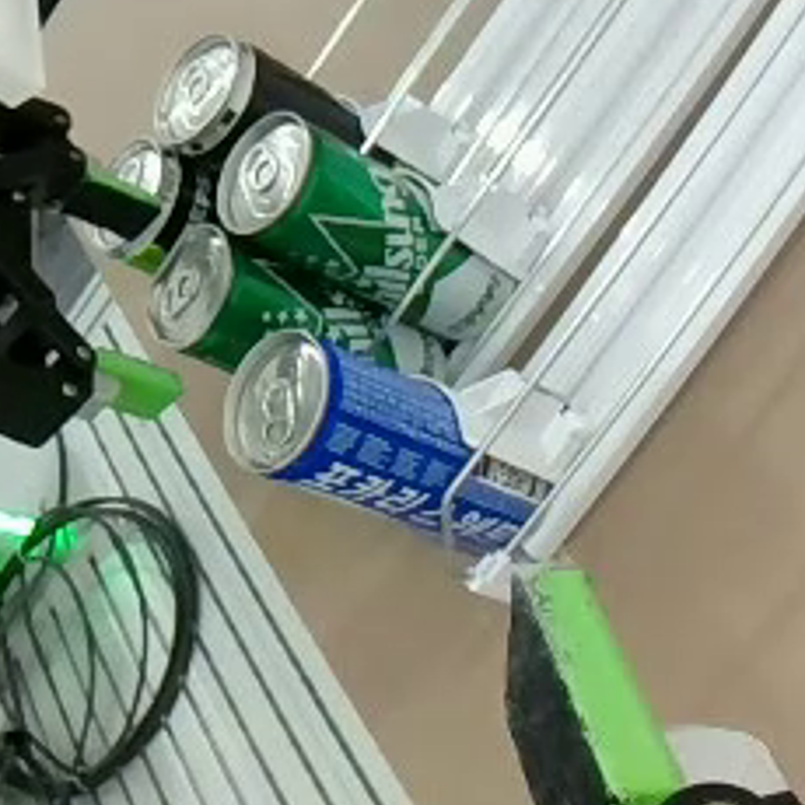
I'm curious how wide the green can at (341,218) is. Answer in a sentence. I'd put it at 2.2 inches.
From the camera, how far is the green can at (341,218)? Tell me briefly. About 19.0 inches.
